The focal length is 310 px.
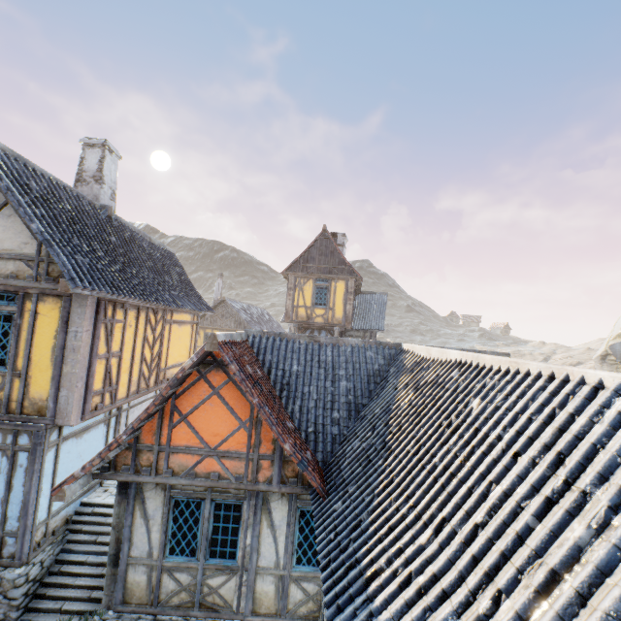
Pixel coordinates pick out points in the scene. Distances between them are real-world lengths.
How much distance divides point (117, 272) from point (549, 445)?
9.39 metres

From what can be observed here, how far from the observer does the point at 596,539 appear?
2.20m

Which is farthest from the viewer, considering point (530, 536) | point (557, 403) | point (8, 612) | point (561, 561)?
point (8, 612)

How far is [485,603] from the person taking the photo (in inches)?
94.5

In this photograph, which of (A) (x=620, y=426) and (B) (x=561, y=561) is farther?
(A) (x=620, y=426)

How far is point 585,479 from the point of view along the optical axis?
2492mm

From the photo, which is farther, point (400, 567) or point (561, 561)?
point (400, 567)

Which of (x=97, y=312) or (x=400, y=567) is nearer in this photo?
(x=400, y=567)

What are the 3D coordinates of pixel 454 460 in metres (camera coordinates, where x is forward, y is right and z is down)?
(3.87, 1.80, 1.87)

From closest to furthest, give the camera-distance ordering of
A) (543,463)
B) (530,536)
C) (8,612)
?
(530,536), (543,463), (8,612)

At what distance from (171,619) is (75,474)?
12.6 ft

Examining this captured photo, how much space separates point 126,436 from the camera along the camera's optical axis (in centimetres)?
556

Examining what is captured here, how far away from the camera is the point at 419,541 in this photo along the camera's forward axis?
131 inches

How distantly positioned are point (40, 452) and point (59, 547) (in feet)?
8.64

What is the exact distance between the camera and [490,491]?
3133 millimetres

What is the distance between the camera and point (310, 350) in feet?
28.6

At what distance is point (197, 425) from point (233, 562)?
124 inches

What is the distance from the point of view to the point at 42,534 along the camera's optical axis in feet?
23.4

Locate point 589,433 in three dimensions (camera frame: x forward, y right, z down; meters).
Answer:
(2.80, 2.51, 1.11)

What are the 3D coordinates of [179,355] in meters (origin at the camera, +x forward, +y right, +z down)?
(12.89, -5.46, 1.87)

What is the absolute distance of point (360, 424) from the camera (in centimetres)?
705

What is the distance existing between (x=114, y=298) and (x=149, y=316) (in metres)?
2.69

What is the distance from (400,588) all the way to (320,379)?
17.1 feet
